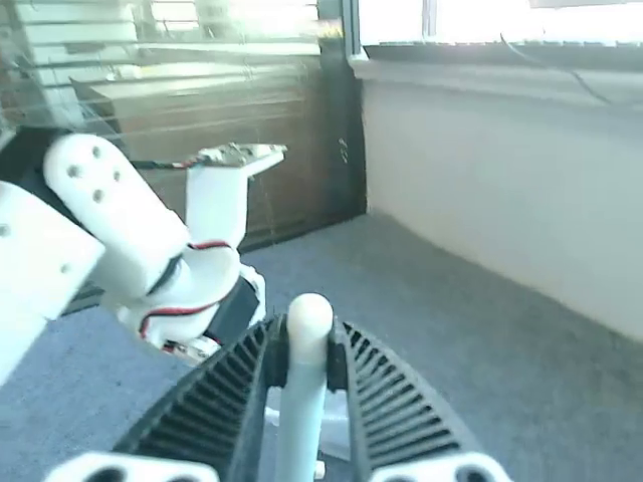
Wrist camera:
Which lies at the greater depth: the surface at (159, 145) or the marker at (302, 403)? the surface at (159, 145)
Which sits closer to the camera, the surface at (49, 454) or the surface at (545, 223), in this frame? the surface at (49, 454)
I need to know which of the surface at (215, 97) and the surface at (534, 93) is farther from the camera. the surface at (215, 97)
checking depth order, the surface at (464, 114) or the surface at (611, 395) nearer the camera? the surface at (611, 395)
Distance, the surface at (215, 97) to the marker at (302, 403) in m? around 0.680 m
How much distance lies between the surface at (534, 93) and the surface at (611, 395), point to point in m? around 0.331 m
